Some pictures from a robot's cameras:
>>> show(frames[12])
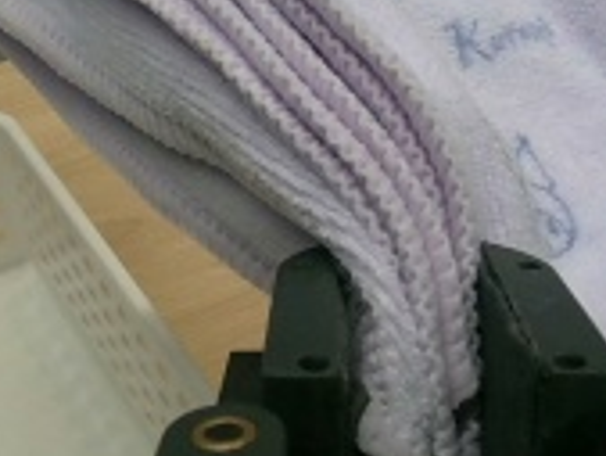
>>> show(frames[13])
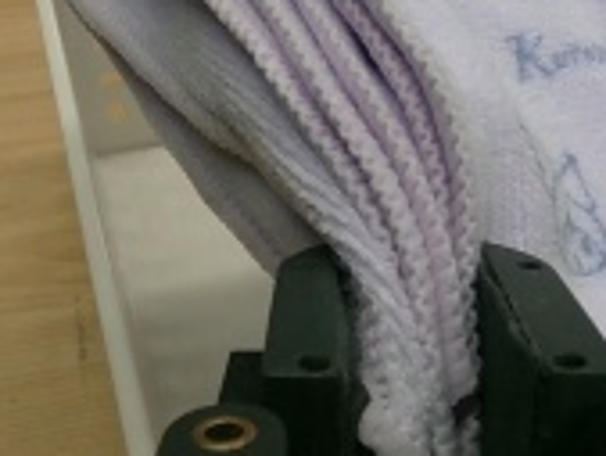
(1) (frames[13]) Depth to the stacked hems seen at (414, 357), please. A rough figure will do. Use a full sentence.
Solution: The camera is separated from the stacked hems seen at (414, 357) by 9 cm.
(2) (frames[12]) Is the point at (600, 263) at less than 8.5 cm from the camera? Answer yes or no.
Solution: No
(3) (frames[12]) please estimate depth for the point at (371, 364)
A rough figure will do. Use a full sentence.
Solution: Looking through the camera, the point at (371, 364) is about 9 cm away.
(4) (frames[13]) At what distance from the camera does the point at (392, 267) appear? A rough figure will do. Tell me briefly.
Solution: The point at (392, 267) is at a depth of 9 cm.
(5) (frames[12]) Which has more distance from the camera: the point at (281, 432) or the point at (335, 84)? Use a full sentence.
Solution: From the camera's viewpoint, the farther of the point at (335, 84) and the point at (281, 432) is the point at (335, 84).
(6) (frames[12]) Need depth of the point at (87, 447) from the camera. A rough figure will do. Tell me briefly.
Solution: The scene depth at the point at (87, 447) is 32 cm.
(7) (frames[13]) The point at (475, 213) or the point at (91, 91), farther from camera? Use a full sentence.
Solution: Measured from the camera, the farther of the point at (475, 213) and the point at (91, 91) is the point at (91, 91).
